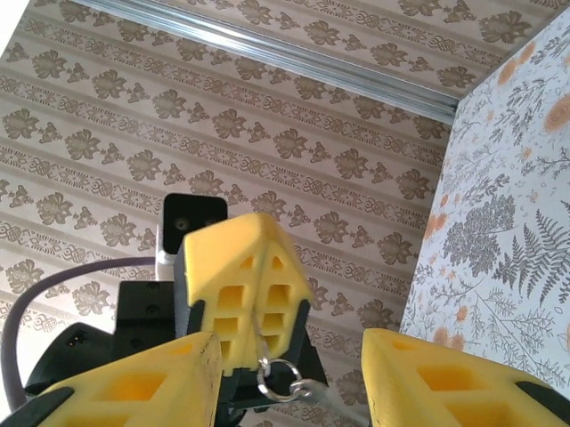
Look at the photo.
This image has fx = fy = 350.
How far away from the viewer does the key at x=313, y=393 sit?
around 6.7 in
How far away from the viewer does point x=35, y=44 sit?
around 29.2 in
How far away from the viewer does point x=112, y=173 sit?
around 28.0 in
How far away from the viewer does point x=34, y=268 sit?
around 26.6 in
